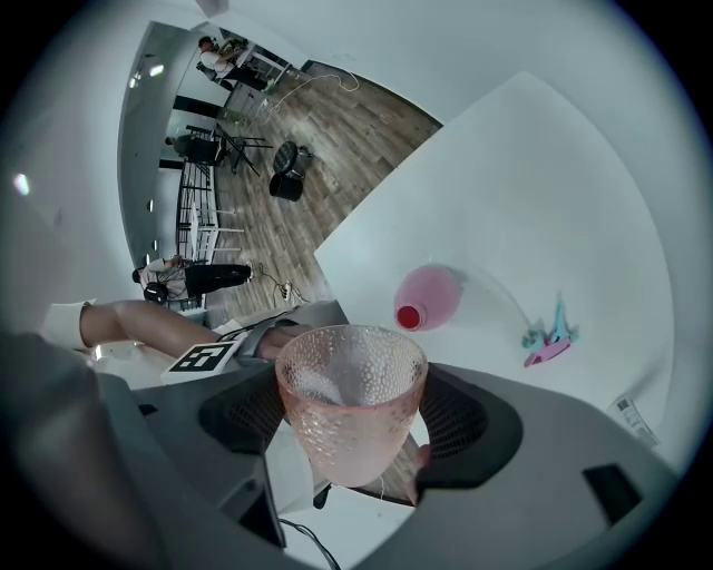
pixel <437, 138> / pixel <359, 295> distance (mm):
330
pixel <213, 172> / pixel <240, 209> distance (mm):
2494
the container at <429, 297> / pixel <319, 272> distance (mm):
1443
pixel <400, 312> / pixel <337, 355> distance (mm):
80
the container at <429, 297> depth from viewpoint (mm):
156
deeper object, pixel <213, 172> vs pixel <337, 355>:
pixel <213, 172>
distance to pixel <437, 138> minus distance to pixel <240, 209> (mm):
-2291
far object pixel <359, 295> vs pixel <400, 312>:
pixel <359, 295>
